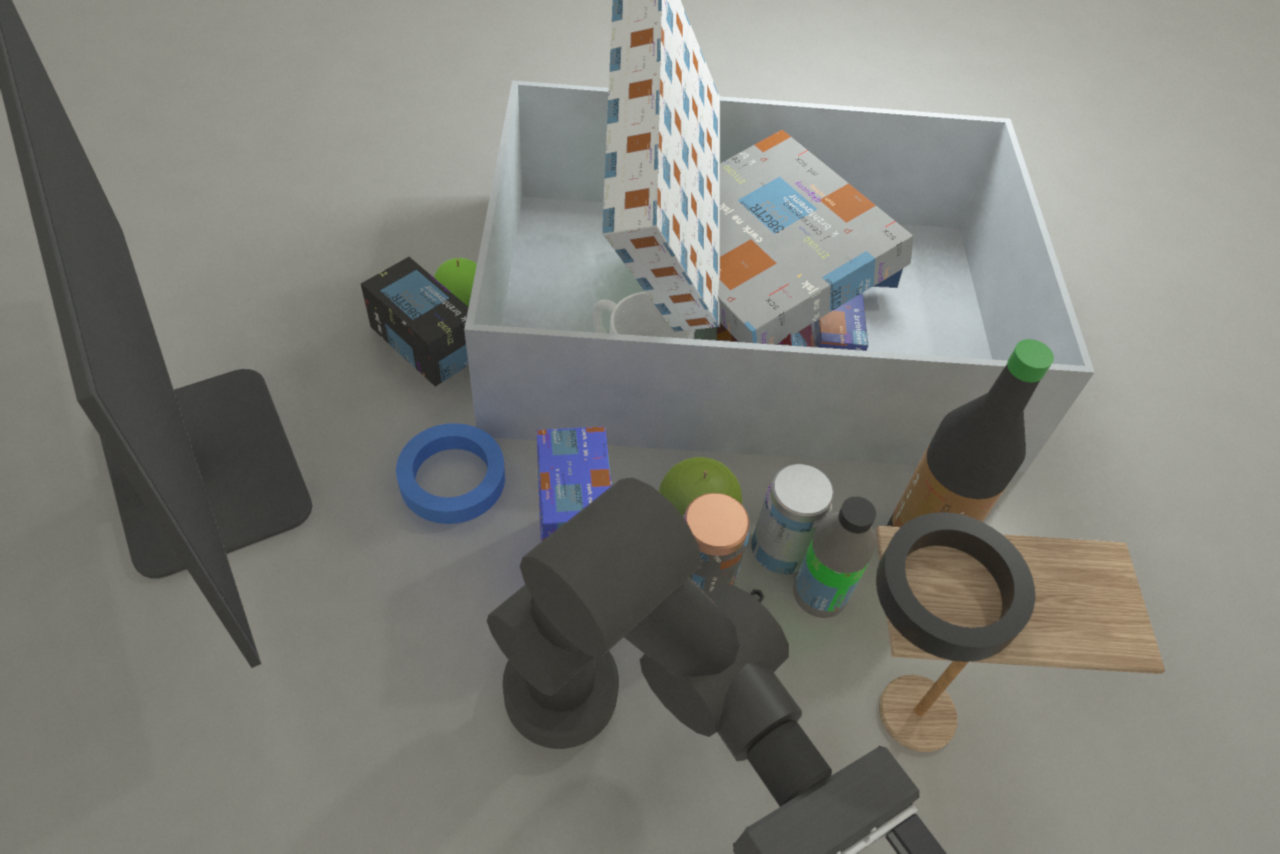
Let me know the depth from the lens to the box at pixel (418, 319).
The camera is 102.7 cm from the box at pixel (418, 319).
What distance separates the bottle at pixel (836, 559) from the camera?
Estimated at 84.2 cm.
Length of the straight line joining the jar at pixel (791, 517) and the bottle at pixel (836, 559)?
Roughly 5.6 cm.
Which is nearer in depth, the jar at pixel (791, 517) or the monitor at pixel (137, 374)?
The monitor, it seems.
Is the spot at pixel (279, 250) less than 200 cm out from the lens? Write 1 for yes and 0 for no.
1
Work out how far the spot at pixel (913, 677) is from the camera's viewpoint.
Around 88.8 cm.
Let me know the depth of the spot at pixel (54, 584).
Looks like 89.5 cm.
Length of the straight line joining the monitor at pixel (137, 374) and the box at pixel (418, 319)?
Close to 36.3 cm.
